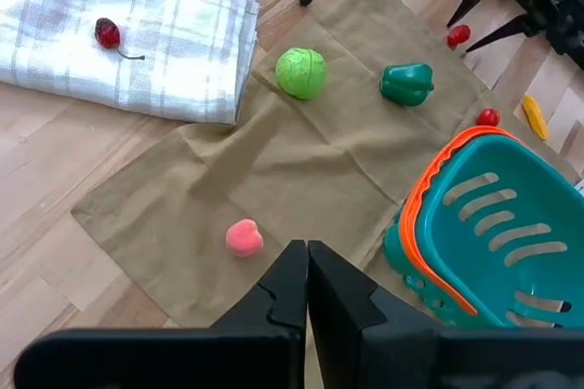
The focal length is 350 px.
Holding the camera still, in which sideways direction must the red cherry seen at (108, 39) be moved to be centred in the image? Answer: Right.
Is the gripper to the left or right of the white checked cloth seen at (22, 41) in the image? Answer: Right.
